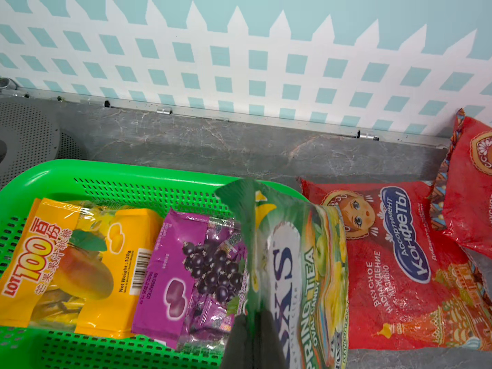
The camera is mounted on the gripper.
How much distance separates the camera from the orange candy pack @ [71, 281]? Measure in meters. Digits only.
0.261
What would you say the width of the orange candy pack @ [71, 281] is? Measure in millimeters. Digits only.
148
